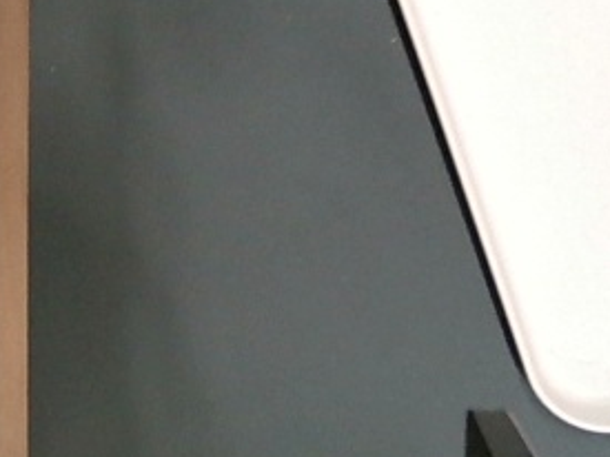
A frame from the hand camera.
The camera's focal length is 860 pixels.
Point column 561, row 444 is 0.000 meters above the table.
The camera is 0.384 meters above the table.
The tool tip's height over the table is 0.239 meters.
